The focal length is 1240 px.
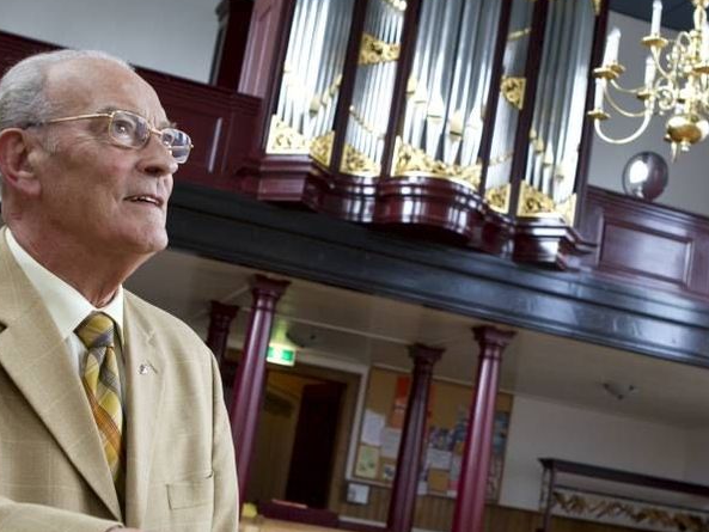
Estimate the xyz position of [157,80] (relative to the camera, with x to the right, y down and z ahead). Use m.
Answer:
(-1.39, -1.31, 8.88)

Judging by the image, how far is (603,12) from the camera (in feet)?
32.7

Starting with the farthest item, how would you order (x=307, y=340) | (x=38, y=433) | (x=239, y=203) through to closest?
(x=307, y=340) → (x=239, y=203) → (x=38, y=433)

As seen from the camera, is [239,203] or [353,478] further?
[353,478]

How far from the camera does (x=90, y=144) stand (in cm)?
187

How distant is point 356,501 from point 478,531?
3.60 m

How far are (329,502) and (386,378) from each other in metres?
1.49

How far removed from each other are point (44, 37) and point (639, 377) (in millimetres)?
6398

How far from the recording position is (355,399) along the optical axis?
13.5 m

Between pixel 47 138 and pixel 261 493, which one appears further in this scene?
pixel 261 493

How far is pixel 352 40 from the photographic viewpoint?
9.13m

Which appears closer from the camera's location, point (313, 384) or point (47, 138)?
point (47, 138)

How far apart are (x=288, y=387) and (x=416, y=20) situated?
20.9ft

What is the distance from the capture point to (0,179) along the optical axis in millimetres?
1922

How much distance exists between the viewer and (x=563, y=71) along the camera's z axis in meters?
9.65

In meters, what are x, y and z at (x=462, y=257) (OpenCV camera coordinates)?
(0.81, -0.06, 9.27)

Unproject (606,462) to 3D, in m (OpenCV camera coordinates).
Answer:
(2.94, 2.29, 14.36)

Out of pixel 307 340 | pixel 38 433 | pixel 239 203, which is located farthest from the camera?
pixel 307 340

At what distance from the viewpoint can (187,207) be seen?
344 inches

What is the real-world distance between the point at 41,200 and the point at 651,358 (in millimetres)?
8682

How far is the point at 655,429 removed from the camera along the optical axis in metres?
14.7

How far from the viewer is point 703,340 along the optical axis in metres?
9.95

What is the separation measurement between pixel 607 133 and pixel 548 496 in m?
4.13
